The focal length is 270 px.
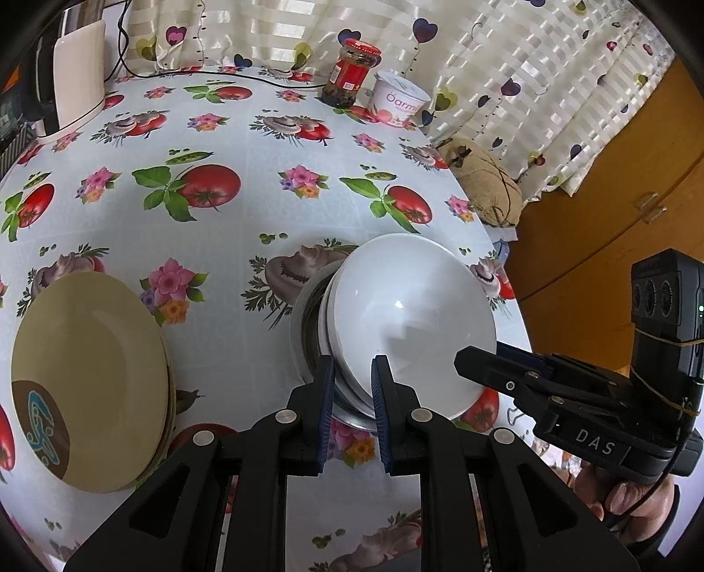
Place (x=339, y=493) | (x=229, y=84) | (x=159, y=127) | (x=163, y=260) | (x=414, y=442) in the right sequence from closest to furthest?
(x=414, y=442), (x=339, y=493), (x=163, y=260), (x=159, y=127), (x=229, y=84)

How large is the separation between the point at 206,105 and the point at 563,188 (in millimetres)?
1056

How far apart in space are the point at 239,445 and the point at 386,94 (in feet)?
1.726

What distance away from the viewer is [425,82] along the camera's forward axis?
1.436ft

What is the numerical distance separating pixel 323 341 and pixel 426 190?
32.4 cm

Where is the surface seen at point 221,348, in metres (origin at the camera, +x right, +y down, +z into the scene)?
(-0.093, 0.038, 0.176)

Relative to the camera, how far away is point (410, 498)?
0.569 feet

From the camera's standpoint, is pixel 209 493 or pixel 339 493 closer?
pixel 209 493

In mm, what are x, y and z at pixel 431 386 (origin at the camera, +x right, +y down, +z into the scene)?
(53, 59, 165)

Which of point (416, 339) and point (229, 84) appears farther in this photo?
point (229, 84)

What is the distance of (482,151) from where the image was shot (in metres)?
0.633

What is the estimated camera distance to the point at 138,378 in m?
0.121

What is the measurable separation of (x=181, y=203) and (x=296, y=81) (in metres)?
0.408

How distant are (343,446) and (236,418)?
80 mm

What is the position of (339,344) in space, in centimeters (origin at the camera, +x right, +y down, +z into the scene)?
(-0.5, 2.3, 12.5)

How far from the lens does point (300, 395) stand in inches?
3.68

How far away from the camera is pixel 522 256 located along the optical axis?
0.906 meters

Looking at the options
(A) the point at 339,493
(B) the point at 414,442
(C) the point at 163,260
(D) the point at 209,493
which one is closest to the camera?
(D) the point at 209,493

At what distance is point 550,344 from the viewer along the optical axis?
811mm

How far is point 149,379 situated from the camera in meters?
0.122

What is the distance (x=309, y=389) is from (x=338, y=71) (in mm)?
483

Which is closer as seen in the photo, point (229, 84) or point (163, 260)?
point (163, 260)

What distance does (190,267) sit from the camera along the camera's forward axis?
19.1 cm
